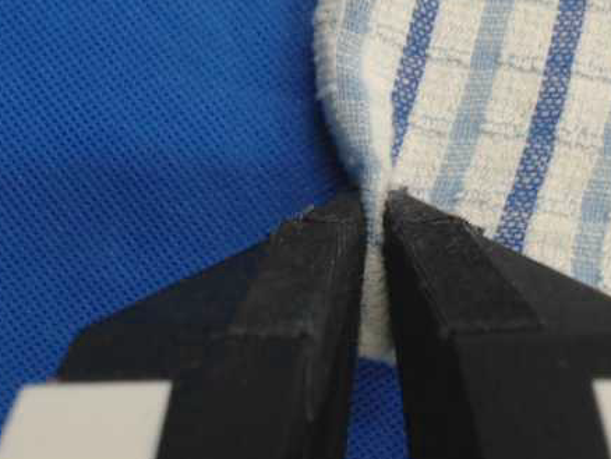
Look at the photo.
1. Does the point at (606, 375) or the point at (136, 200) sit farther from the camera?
the point at (136, 200)
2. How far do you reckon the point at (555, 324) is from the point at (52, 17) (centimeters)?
11.7 centimeters
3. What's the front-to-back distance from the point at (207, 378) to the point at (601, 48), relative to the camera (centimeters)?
8.1 centimeters
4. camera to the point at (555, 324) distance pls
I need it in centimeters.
8.5 centimeters
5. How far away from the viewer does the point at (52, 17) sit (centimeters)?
16.4 centimeters
